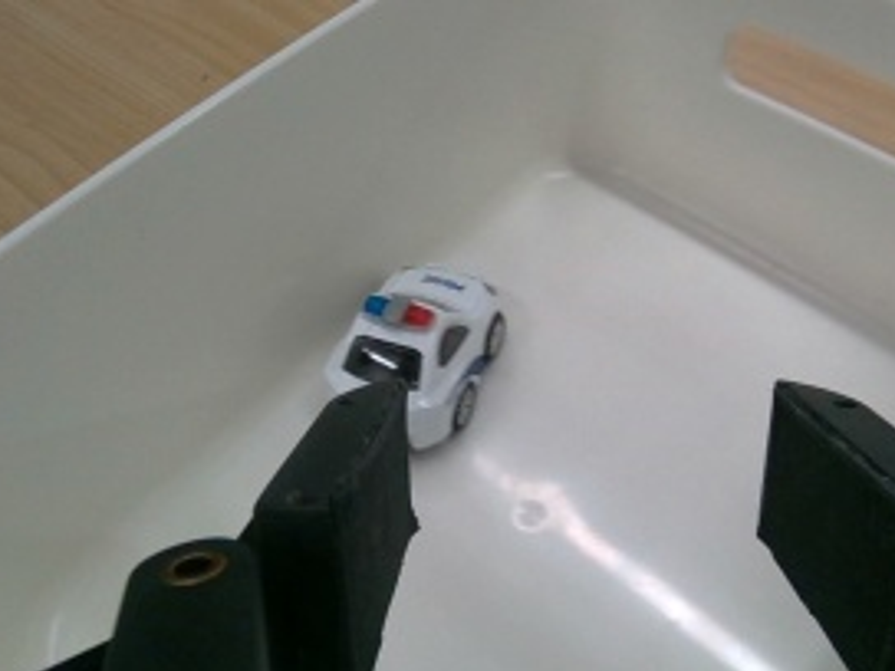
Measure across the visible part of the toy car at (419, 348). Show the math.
Actual size ≈ 4.3 cm
Endpoints: (359, 313), (482, 384)
Size in pixels = √((482 − 359)² + (384 − 313)²) = 142 px
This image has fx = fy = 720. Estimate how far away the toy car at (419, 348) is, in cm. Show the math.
Distance from the camera = focal length × actual size ÷ size in pixels = 720 × 4.3 ÷ 142 = 21.8 cm
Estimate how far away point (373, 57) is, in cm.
18.9
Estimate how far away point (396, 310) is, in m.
0.206
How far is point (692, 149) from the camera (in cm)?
24.8
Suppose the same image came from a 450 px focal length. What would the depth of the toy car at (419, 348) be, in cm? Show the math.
Distance from the camera = focal length × actual size ÷ size in pixels = 450 × 4.3 ÷ 142 = 13.6 cm
